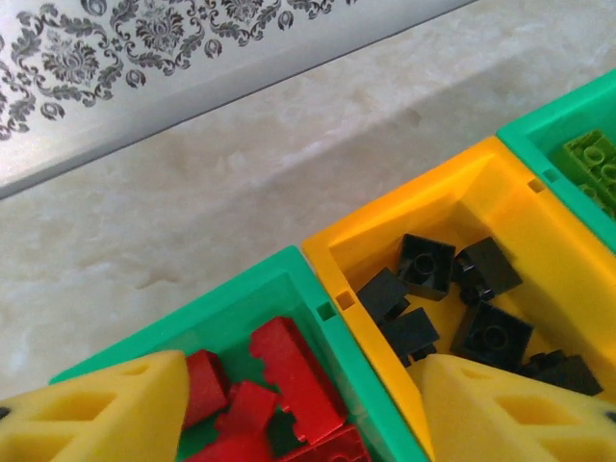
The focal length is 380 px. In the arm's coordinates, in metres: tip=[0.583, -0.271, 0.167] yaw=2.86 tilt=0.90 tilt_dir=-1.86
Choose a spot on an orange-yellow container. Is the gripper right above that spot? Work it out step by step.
Orange-yellow container: pixel (482, 194)
Spot straight below the gripper: (301, 392)
Gap right in the picture ~ 0.101 m
Gap up in the picture ~ 0.103 m
Picture right, in the arm's axes = (cos(yaw), sin(yaw)) = (cos(2.86), sin(2.86)) = (-0.961, 0.278)
Picture up, in the arm's axes = (-sin(yaw), cos(yaw)) = (-0.278, -0.961)
Move = gap right * picture right + gap up * picture up = 0.101 * (-0.961, 0.278) + 0.103 * (-0.278, -0.961) = (-0.126, -0.071) m
Goal = tip + move = (0.583, -0.271) + (-0.126, -0.071) = (0.457, -0.342) m
Distance to move = sqrt((-0.126)**2 + (-0.071)**2) = 0.145 m
Lined up (within 0.02 m)? 0.145 >= 0.02, so no
